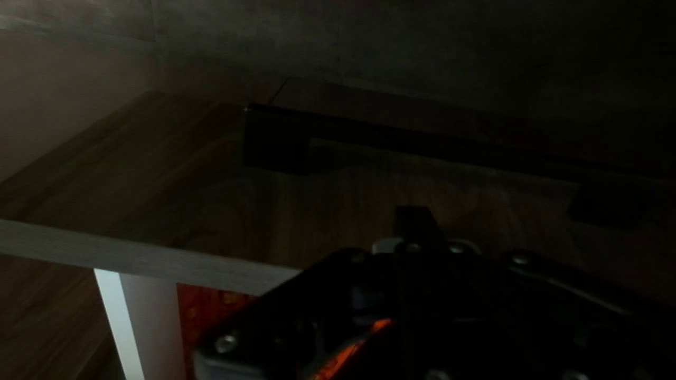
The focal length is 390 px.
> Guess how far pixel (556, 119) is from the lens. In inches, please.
37.0 in
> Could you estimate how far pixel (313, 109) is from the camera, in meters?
0.716 m
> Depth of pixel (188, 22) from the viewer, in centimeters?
91.0 cm
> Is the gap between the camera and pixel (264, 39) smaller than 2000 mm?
yes
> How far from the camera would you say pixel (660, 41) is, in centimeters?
83.7 cm
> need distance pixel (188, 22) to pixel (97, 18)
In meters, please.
0.225 m
